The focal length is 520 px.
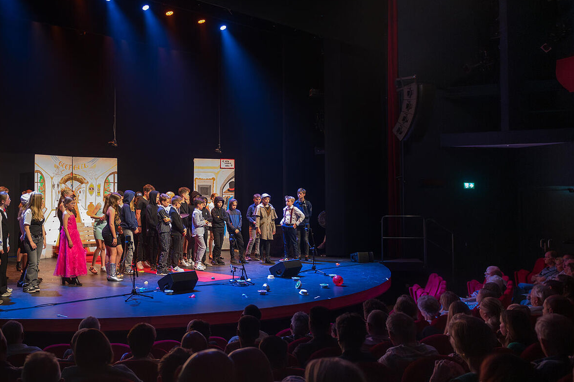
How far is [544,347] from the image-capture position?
330 cm

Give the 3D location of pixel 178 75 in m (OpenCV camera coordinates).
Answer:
(-3.31, -3.52, 15.93)

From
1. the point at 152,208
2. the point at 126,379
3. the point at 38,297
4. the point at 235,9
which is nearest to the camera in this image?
the point at 126,379

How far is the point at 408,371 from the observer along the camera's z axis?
3333mm

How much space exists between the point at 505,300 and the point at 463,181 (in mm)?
8437

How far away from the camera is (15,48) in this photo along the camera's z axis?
12879 millimetres

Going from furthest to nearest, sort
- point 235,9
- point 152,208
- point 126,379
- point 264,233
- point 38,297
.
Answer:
point 264,233
point 152,208
point 38,297
point 235,9
point 126,379

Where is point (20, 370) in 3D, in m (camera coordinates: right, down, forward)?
(-1.78, 1.20, 3.32)

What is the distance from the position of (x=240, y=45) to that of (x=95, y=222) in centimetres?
874

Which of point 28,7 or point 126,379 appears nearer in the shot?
point 126,379

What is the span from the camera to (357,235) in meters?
15.4

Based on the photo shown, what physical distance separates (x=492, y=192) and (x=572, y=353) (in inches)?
510

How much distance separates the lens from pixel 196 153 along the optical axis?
54.2ft

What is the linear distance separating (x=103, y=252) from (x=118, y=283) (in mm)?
2131

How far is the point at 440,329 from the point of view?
5409 millimetres

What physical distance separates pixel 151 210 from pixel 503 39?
31.9 feet

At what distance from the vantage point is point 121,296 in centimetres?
835

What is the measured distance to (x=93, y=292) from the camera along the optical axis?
8.60 m

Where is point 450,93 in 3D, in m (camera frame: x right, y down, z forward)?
(4.39, -2.61, 14.67)

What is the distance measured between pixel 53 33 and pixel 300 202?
25.9 ft

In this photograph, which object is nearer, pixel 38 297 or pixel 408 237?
pixel 38 297

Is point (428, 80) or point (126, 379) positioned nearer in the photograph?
point (126, 379)

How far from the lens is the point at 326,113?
15.4m
